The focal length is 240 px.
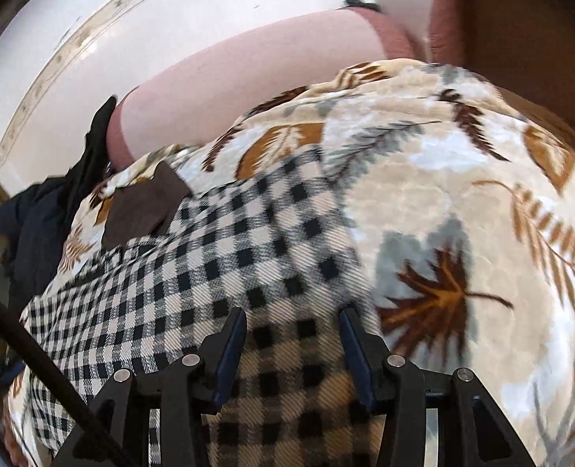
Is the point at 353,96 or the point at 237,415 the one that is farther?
the point at 353,96

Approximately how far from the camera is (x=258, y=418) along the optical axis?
0.103 m

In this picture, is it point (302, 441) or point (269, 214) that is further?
point (269, 214)

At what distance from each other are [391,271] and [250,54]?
0.518 meters

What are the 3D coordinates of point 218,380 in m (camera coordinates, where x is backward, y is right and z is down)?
(-0.067, -0.023, 0.049)

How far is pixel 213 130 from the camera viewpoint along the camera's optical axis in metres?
0.484

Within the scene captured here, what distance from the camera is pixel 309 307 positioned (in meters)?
0.131

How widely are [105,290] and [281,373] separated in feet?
0.715

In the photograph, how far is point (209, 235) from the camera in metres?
0.187

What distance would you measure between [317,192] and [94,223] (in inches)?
20.43

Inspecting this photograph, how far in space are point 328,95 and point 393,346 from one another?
432 millimetres

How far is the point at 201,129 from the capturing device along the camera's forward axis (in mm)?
479

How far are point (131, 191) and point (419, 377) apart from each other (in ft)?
1.352

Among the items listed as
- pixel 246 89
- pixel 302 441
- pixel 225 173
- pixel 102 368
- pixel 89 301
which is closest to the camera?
pixel 302 441

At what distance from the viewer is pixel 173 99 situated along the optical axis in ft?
1.449

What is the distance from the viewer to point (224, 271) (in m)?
0.161

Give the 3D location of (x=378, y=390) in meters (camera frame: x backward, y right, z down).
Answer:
(-0.062, 0.029, 0.051)

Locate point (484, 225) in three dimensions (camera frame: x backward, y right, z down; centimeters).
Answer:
(-15.1, 16.3, -0.9)

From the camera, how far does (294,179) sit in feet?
0.563

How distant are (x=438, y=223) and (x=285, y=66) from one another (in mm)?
450

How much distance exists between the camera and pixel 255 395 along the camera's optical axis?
0.112 meters

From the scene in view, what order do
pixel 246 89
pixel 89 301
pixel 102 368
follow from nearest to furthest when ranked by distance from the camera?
pixel 102 368, pixel 89 301, pixel 246 89
